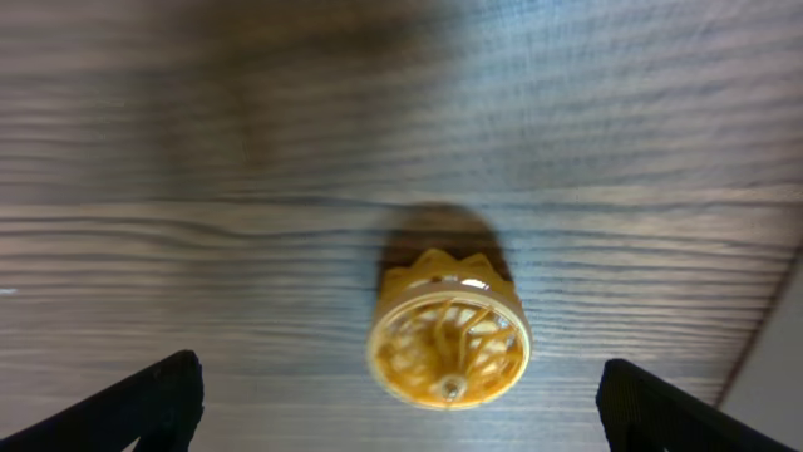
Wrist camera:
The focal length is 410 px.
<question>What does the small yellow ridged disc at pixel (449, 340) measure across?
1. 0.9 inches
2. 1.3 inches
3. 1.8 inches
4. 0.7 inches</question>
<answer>3.</answer>
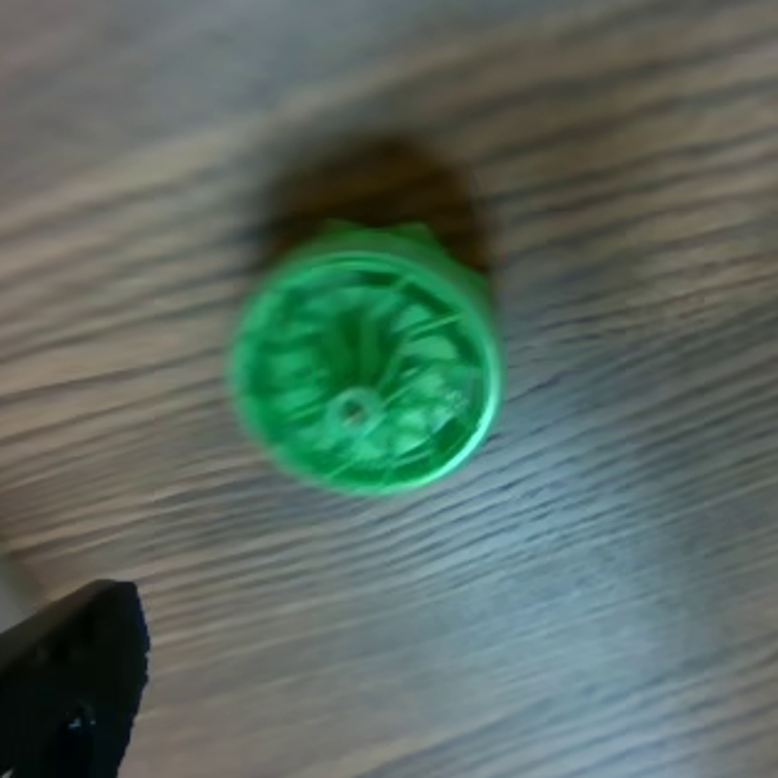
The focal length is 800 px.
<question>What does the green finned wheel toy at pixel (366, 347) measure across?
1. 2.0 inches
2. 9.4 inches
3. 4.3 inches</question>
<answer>1.</answer>
